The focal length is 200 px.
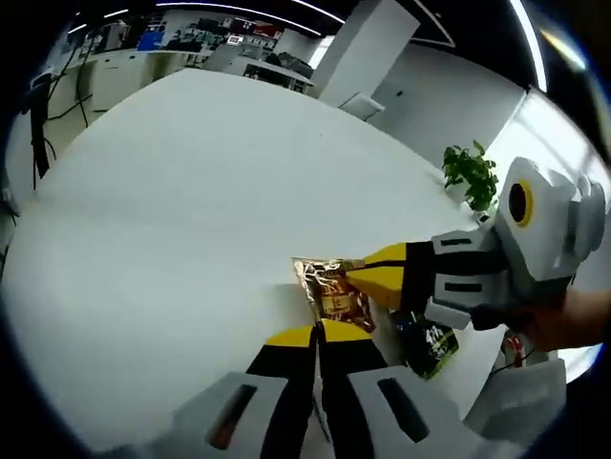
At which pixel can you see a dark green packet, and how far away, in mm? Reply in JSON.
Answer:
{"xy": [430, 346], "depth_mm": 163}

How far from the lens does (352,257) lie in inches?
8.27

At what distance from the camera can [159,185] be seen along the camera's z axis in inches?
6.15

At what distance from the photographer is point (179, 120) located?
9.66 inches

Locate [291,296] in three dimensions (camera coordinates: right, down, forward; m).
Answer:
(-0.014, 0.053, 0.150)

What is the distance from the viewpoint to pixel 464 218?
70.4 centimetres

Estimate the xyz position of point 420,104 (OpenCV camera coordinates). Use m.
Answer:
(1.684, -1.888, 2.314)

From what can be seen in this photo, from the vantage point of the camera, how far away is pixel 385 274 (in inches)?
5.11

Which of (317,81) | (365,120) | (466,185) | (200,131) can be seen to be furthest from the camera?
(317,81)

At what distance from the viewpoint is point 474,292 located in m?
0.090

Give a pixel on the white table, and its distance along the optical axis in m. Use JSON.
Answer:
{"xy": [191, 210], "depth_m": 0.158}

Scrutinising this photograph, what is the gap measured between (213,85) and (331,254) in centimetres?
61.0

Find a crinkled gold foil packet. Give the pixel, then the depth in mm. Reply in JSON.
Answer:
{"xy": [332, 292], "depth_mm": 140}

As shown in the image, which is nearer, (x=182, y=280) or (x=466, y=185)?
(x=182, y=280)

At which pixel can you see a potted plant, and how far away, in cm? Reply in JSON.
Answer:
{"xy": [471, 174], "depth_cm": 69.3}

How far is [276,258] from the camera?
0.551 feet

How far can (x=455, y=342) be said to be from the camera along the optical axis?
181mm

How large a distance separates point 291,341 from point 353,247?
0.156m

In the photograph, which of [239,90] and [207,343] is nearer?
[207,343]

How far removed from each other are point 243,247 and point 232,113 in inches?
12.67

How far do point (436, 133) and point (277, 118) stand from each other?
108.63 inches
